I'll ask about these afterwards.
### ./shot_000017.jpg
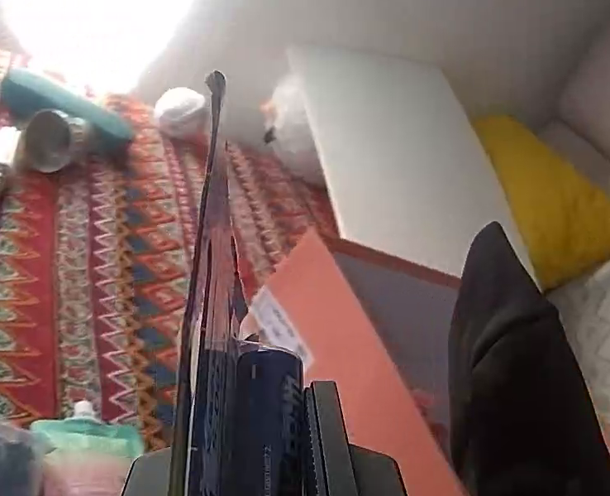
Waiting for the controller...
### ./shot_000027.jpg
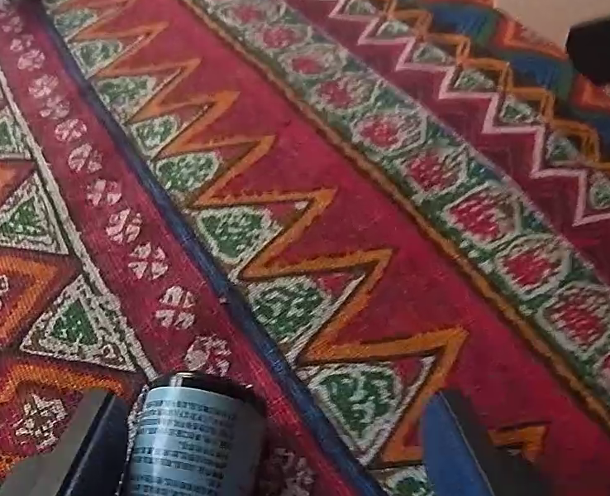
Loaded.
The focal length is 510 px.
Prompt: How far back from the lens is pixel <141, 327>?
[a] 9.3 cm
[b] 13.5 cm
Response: b

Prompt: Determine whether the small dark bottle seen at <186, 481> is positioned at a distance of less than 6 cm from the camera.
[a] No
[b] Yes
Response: a

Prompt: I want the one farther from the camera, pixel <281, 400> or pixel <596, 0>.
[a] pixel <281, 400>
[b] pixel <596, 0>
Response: b

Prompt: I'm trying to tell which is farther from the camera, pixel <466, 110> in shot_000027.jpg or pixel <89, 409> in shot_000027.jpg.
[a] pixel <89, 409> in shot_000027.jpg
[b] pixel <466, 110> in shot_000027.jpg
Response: b

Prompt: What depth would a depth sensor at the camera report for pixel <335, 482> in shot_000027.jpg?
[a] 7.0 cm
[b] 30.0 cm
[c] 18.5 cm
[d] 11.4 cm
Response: d

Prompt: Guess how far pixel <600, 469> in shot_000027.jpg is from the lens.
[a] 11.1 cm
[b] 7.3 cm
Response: a

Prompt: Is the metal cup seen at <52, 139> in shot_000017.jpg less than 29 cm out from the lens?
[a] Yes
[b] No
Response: b

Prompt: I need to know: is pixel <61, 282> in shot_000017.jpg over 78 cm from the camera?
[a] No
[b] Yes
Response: a

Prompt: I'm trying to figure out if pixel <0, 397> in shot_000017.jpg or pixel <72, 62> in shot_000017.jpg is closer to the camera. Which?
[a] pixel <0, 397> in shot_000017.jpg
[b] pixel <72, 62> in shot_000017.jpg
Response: a

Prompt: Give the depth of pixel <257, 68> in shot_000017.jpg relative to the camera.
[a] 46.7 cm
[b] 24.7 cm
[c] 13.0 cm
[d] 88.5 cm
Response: d

